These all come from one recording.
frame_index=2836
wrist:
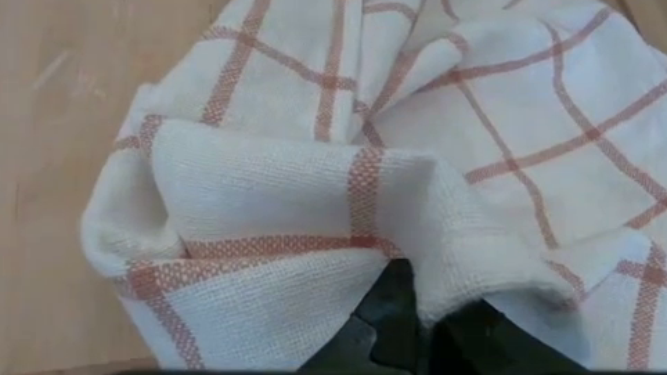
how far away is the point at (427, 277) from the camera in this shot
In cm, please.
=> about 9.0 centimeters
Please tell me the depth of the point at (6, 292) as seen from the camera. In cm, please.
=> about 14.1 centimeters
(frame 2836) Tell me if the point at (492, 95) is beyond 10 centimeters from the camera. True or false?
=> true
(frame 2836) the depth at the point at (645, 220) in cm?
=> about 20.3 centimeters
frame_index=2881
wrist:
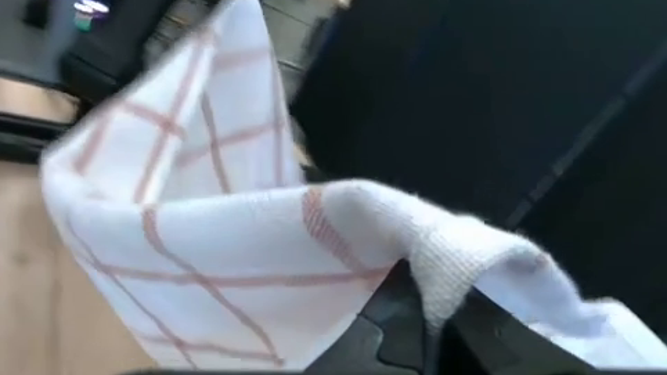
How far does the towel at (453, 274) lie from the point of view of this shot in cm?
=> about 8.5 centimeters
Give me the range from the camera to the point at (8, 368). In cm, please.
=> about 37.5 centimeters
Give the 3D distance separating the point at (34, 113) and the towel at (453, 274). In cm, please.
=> about 69.6 centimeters
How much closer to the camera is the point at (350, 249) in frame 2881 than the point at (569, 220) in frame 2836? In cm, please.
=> 7.7 centimeters
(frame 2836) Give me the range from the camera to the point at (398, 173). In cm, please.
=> about 12.0 centimeters
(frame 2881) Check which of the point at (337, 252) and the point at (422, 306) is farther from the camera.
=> the point at (337, 252)
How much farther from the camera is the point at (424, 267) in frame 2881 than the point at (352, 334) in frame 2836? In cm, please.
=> 2.6 centimeters
